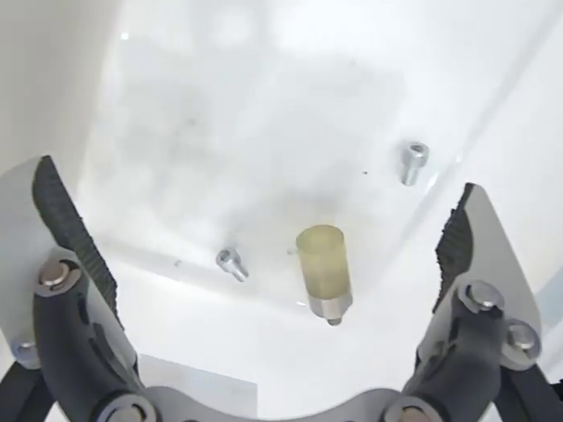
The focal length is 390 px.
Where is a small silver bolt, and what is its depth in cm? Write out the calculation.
Position in the image: (414, 154)
Edges: (415, 141), (415, 182)
Span in the image = 182 - 141 = 41 px
Actual span ~ 2.1 cm
Depth = focal length * actual span / span in the image = 390 * 2.1 / 41 = 20.0 cm
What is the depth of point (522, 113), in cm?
18.8
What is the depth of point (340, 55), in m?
0.175
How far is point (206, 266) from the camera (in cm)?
22.0
